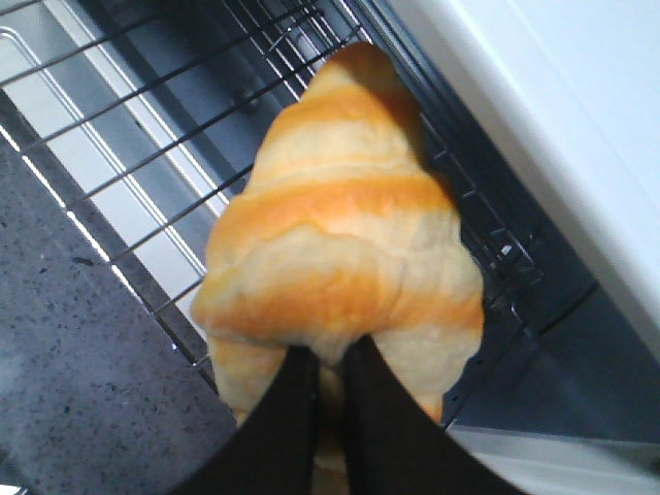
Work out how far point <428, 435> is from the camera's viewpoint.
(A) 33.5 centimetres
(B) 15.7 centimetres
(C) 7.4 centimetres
C
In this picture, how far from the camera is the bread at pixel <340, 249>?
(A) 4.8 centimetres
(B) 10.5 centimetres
B
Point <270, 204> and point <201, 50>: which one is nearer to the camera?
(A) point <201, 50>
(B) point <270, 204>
B
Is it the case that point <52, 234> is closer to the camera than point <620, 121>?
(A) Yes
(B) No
B
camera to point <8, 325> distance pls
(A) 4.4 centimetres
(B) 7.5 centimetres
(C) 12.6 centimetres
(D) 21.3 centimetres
D
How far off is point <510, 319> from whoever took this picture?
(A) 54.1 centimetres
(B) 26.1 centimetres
B
